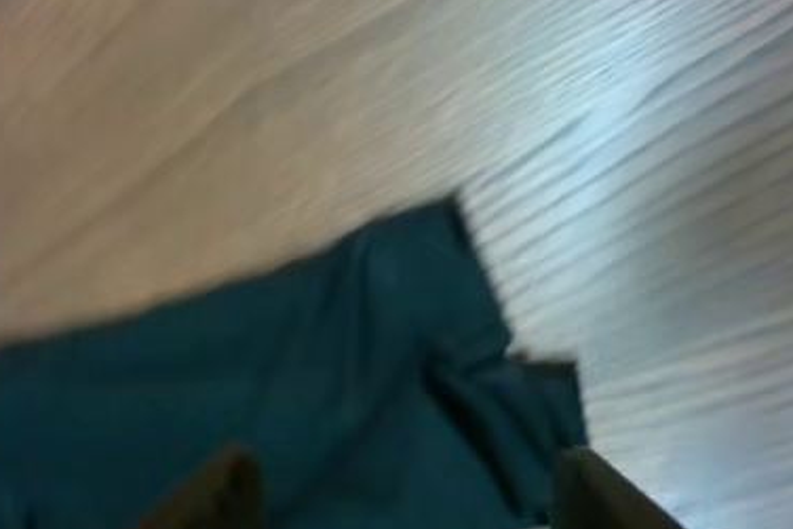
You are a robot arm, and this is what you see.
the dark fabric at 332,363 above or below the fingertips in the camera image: Above
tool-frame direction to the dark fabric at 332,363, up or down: Down
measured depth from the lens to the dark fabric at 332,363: 16 inches
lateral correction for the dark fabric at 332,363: Left
